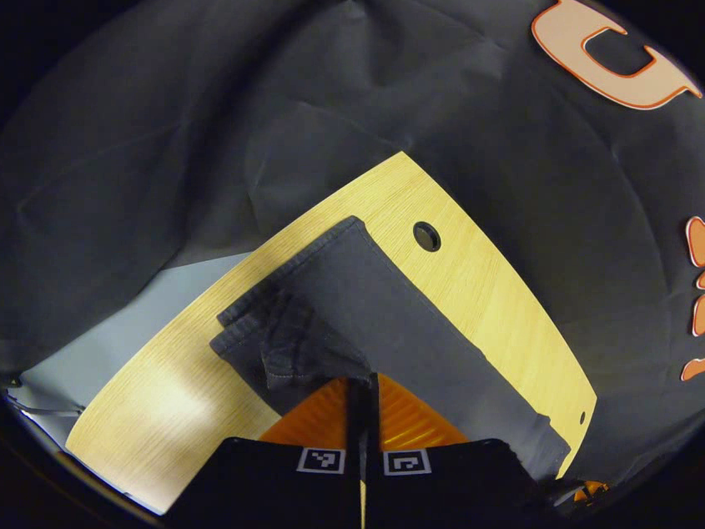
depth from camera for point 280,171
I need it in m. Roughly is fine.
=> about 0.65 m
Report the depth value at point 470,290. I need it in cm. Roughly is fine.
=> about 42 cm
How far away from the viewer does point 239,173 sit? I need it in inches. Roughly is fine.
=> about 25 in
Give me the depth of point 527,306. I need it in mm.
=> about 482 mm
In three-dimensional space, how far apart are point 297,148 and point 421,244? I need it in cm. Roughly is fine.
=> about 42 cm
